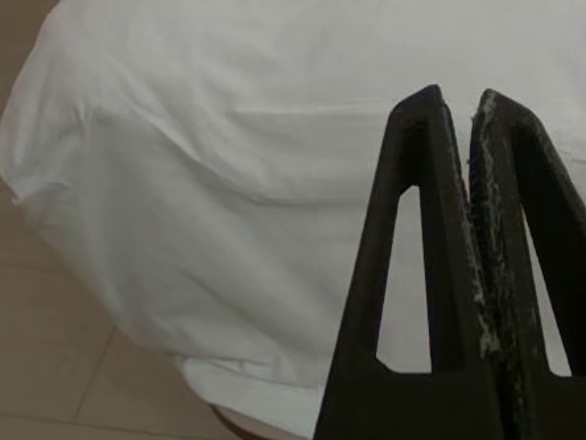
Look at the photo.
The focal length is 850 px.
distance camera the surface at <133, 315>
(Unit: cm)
60.9 centimeters
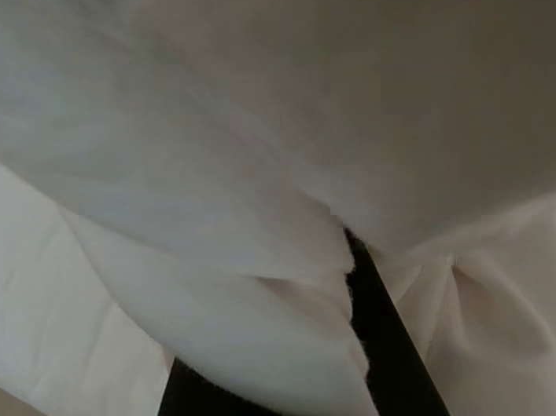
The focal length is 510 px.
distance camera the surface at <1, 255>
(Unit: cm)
26.9 centimeters
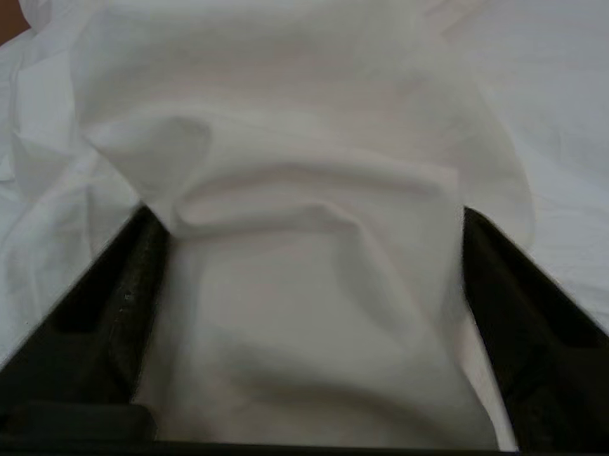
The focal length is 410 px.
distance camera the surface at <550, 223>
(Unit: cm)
31.8 centimeters
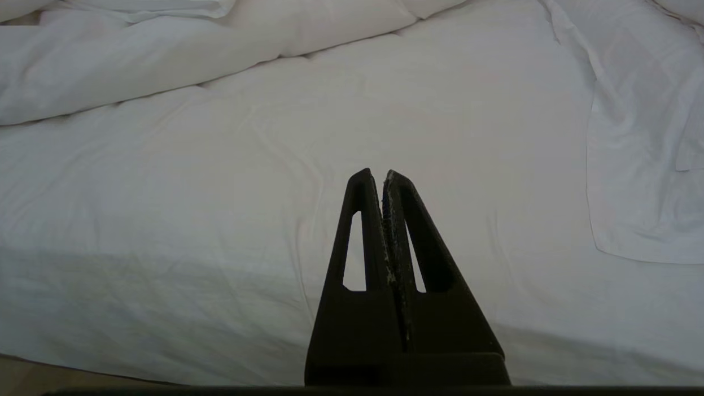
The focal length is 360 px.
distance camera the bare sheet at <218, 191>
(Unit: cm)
39.8 centimeters
